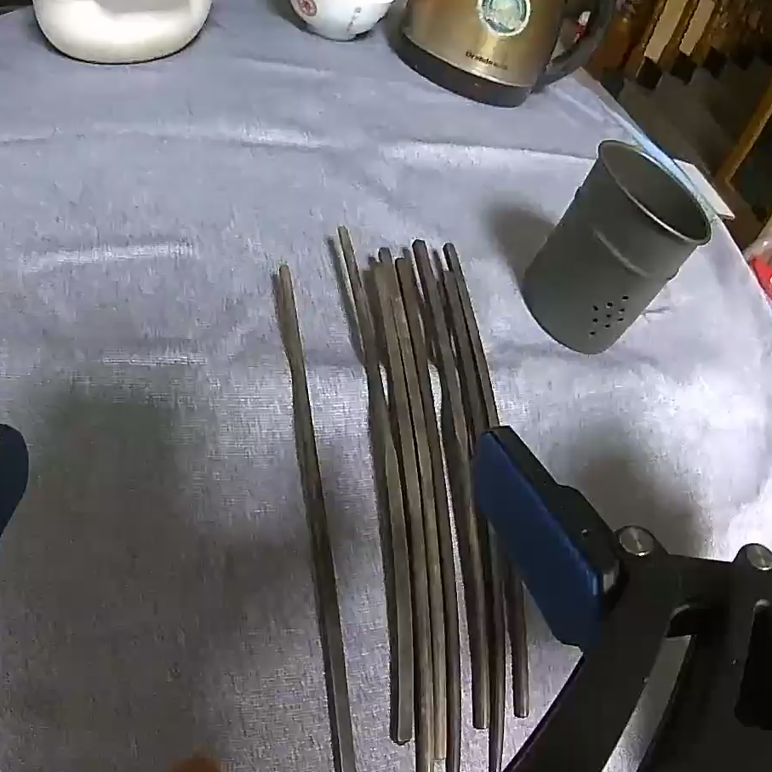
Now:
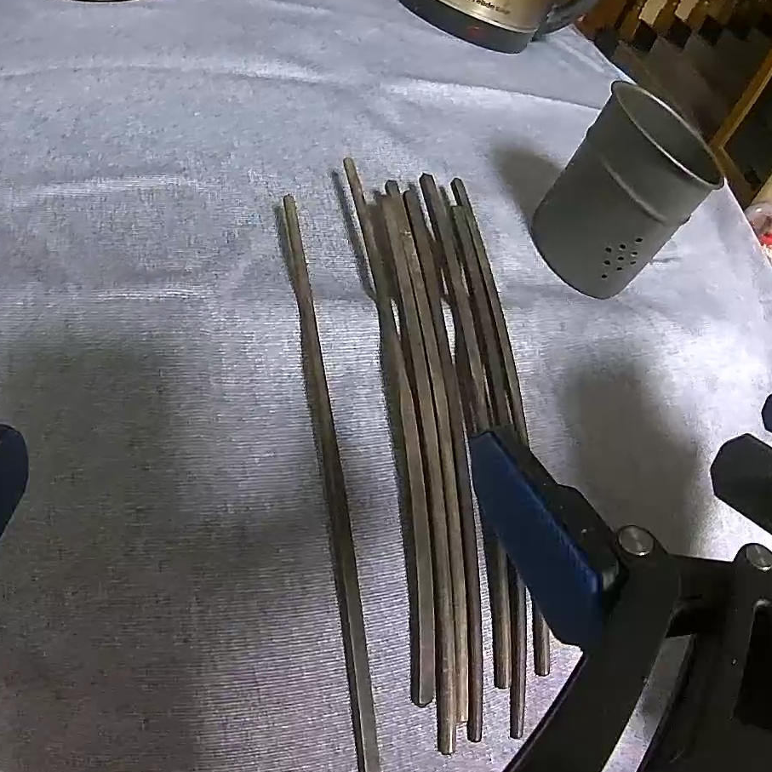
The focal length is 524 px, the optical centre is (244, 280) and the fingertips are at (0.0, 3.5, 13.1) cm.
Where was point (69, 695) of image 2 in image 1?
[65, 722]
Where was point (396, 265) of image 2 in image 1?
[385, 331]
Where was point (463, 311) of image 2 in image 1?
[450, 373]
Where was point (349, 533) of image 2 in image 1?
[333, 583]
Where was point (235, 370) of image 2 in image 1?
[229, 431]
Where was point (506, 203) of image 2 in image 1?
[499, 264]
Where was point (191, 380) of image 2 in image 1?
[188, 441]
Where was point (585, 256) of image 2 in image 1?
[574, 314]
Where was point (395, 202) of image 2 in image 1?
[387, 268]
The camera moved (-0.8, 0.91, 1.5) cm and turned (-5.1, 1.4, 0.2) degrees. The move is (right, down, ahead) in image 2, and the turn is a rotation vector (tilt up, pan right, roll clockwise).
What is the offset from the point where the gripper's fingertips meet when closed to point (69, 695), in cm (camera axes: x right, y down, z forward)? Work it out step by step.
In image 1: (65, 722)
Lens distortion: too large to triangulate
Depth ≈ 12.4 cm
Right of the camera ≈ -5.8 cm
Down from the camera ≈ 13.6 cm
From the fingertips = (right, down, depth) - fingertips = (-5.8, 13.6, 12.4) - (0.0, 3.5, 13.1) = (-5.8, 10.1, -0.7) cm
Would closing now pinch that exact spot? no
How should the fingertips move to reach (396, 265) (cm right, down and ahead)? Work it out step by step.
In image 1: (385, 331)
Lens distortion: small
With the camera's turn undone = (385, 331) rotated by (5.1, -1.4, -0.2) degrees = (371, 284)
Parallax in x = 371 - 396 = -25 px
Pixels from centre = 371 - 244 = 127 px
Depth = (focal length × move right - pixels from centre × move ahead) / parallax = (524 × (-0.8) - 127 × 1.5) / (-25) = (-419.2 - 190.5) / (-25) = -609.7 / (-25) = 24.4 cm
Right of the camera ≈ 7.3 cm
Down from the camera ≈ -0.7 cm
From the fingertips = (right, down, depth) - fingertips = (7.3, -0.7, 24.4) - (0.0, 3.5, 13.1) = (7.3, -4.2, 11.3) cm
Would closing now pinch that exact spot? no
